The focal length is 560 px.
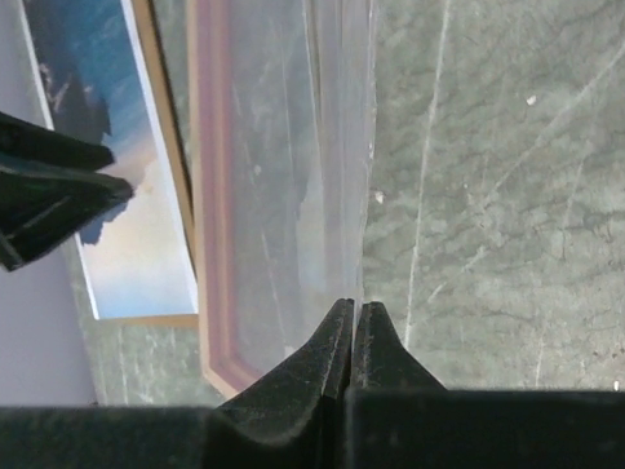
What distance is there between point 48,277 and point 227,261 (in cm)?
47.3

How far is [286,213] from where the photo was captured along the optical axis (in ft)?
1.176

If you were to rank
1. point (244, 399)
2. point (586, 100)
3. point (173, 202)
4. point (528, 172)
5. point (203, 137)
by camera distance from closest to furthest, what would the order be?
point (244, 399), point (586, 100), point (528, 172), point (203, 137), point (173, 202)

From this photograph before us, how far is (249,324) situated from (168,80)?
19.9 centimetres

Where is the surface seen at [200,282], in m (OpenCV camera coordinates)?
(-0.082, 0.036, 0.432)

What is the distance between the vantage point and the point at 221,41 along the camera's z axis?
37.3 cm

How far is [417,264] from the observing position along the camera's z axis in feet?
0.902

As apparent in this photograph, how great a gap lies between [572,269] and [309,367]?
15.3 cm

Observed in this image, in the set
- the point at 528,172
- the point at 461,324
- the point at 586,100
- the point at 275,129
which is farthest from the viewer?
the point at 275,129

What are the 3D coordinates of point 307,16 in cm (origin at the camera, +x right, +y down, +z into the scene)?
(-0.2, -11.8, 30.8)

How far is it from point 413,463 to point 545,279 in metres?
0.209

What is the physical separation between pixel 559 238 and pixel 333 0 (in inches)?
6.61

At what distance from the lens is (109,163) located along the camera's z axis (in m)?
0.420

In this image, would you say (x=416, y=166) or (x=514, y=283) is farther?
(x=416, y=166)

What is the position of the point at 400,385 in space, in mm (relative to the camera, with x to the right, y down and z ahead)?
(14, 23, 85)

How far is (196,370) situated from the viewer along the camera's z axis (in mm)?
512

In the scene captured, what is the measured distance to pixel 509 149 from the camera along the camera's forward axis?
223 mm

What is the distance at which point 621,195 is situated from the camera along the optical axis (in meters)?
0.189

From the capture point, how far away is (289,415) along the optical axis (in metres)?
0.072

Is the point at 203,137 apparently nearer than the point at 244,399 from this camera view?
No

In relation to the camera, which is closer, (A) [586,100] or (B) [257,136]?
(A) [586,100]

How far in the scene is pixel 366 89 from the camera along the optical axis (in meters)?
0.282

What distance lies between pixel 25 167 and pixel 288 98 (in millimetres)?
152
